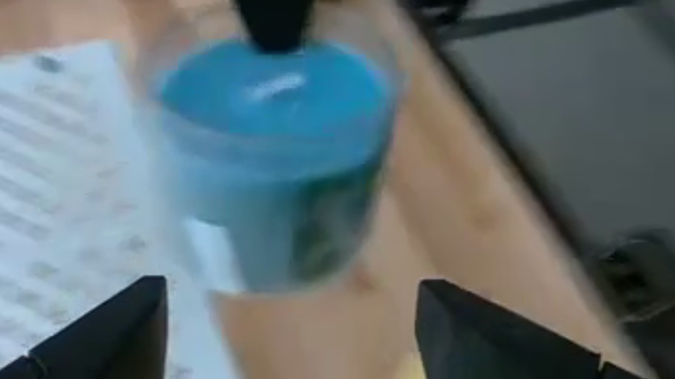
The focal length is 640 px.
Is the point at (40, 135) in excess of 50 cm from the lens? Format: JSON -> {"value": false}
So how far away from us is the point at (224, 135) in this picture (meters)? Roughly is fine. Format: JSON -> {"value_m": 0.11}
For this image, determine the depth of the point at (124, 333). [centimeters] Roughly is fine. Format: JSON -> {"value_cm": 8}
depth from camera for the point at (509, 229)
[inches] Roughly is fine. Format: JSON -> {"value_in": 18}
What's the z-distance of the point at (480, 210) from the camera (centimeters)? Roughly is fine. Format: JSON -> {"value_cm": 47}
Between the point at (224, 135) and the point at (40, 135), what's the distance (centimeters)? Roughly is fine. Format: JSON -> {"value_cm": 16}
